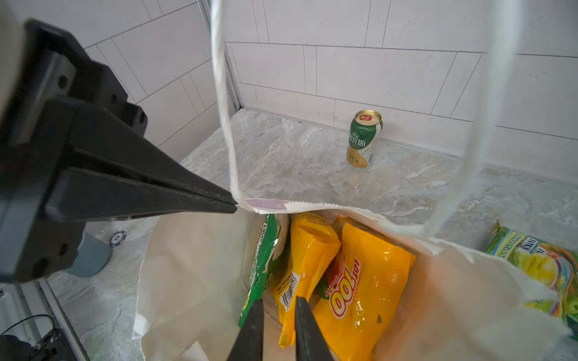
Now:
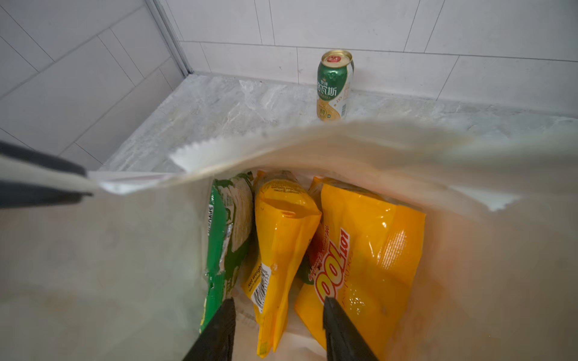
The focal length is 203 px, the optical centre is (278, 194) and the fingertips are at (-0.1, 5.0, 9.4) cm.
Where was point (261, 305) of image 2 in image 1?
[287, 305]
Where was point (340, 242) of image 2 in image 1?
[353, 268]
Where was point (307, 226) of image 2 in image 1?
[329, 250]
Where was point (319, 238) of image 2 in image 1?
[337, 263]
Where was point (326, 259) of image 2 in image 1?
[341, 281]
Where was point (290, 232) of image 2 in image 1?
[317, 252]
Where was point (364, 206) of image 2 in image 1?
[372, 243]
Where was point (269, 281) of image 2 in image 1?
[297, 285]
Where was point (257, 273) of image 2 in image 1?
[286, 281]
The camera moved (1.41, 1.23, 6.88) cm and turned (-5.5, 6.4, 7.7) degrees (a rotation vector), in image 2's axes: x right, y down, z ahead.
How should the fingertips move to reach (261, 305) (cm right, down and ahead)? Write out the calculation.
Match in image 1: (287, 305)
Lens distortion: small, but non-square pixels can throw off triangulation
Depth ≈ 16.2 cm
Right of the camera ≈ -1.4 cm
Down from the camera ≈ 8.3 cm
Offset = (right, down, depth) - fingertips = (-1.4, 8.3, 16.2) - (-0.1, 5.0, 9.4) = (-1.3, 3.3, 6.8) cm
If I closed now, would that point be between the fingertips? no
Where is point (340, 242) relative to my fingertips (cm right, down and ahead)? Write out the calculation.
Match in image 1: (353, 268)
Lens distortion: small
With the camera's turn undone = (353, 268) rotated by (5.5, -6.4, -7.7) degrees = (334, 236)
Parallax in x = 334 - 340 = -6 px, too small to triangulate
Depth ≈ 15.3 cm
Right of the camera ≈ 4.7 cm
Down from the camera ≈ 3.4 cm
Offset = (right, down, depth) - fingertips = (4.7, 3.4, 15.3) - (-0.1, 5.0, 9.4) = (4.8, -1.6, 5.9) cm
If I closed now, would that point be between the fingertips? no
